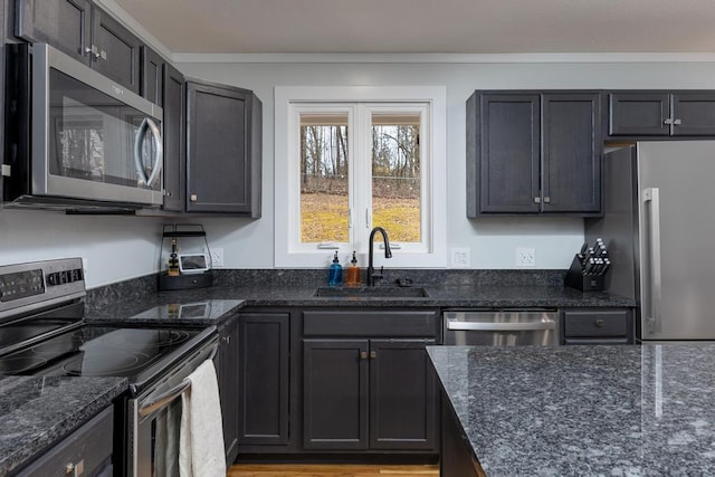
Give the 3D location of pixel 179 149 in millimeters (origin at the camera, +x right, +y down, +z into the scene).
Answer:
(-957, -480, 2426)

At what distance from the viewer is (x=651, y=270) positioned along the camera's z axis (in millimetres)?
2281

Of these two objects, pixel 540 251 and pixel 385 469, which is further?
pixel 540 251

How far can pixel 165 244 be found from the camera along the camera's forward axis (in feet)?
9.53

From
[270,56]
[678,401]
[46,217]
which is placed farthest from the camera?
[270,56]

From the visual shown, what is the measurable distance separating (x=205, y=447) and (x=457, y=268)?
190 cm

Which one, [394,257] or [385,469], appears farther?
[394,257]

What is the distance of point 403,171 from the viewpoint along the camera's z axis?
3041 millimetres

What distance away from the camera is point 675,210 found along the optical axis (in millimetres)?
2297

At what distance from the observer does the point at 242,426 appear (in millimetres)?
2361

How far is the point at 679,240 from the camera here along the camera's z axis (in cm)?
229

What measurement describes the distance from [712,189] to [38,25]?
2.96m

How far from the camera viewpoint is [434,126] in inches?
115

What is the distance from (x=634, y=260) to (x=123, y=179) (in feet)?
7.96

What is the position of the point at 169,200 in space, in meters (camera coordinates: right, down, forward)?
(-0.96, -0.19, 2.30)

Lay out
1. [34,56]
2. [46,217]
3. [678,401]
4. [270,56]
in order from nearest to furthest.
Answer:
[678,401], [34,56], [46,217], [270,56]

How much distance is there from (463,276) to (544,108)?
1124 mm

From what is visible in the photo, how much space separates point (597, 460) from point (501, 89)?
2.45 m

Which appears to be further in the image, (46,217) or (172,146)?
(172,146)

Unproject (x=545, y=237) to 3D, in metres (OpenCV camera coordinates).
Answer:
(1.23, -0.01, 2.94)

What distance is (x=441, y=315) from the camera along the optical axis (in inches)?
93.2

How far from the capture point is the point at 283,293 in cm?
258

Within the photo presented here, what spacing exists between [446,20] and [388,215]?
3.95 ft
